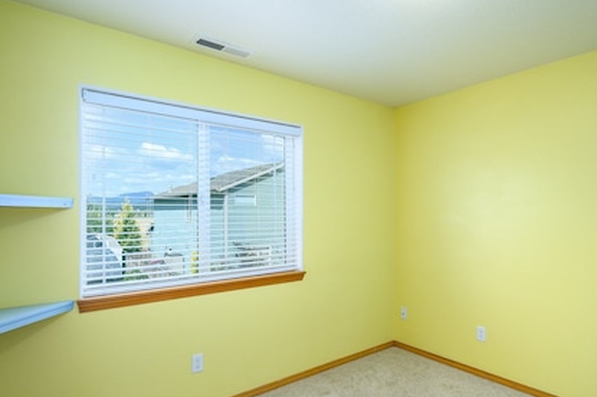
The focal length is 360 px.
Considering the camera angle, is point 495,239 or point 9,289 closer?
point 9,289

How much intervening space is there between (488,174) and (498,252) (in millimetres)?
656

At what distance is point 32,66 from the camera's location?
6.70 feet

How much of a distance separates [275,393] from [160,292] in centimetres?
120

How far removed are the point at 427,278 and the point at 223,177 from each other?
7.00ft

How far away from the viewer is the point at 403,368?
3.07m

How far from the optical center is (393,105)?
3.69m

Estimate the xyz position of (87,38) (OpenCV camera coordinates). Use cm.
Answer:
(-120, -92, 219)

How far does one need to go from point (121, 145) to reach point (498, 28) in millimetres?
2405

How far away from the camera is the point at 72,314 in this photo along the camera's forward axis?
2079 millimetres

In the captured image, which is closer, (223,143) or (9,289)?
(9,289)

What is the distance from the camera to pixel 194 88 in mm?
2539

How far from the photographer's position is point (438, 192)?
3322 mm

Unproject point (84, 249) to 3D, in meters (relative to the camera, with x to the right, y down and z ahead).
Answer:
(-1.23, 0.30, 2.17)

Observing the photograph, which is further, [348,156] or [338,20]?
[348,156]

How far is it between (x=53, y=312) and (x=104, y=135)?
103 cm

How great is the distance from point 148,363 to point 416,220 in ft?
8.47

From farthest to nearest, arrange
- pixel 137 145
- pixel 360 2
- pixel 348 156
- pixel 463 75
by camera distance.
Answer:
pixel 348 156 → pixel 463 75 → pixel 137 145 → pixel 360 2

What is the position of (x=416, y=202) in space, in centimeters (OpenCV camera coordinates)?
(120, 4, 352)

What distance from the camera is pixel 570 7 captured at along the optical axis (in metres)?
1.86

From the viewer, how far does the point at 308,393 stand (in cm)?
270

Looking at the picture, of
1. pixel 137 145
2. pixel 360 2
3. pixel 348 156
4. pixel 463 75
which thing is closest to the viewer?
pixel 360 2

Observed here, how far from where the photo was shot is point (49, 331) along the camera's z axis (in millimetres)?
2013
